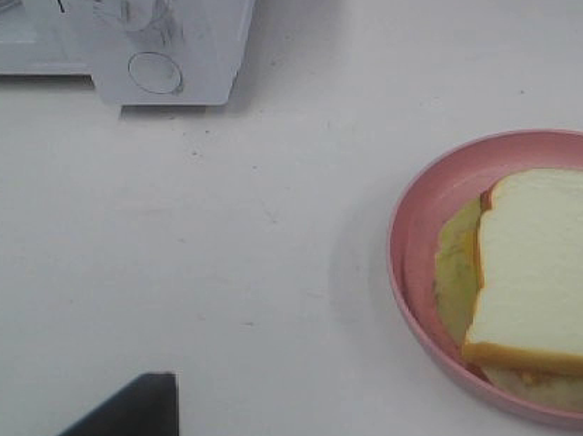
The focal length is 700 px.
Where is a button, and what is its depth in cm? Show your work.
Position in the image: (155, 72)
Edge pixels: (130, 73), (180, 73)
Apparent span = 180 - 130 = 50 px
Actual span: about 3.5 cm
Depth = focal length * actual span / apparent span = 700 * 3.5 / 50 = 49.0 cm
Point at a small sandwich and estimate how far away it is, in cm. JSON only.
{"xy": [569, 252], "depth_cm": 38.3}
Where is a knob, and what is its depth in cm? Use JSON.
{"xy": [127, 2], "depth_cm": 43.4}
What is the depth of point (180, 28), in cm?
46.7
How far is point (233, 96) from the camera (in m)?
0.551
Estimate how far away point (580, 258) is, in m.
0.380
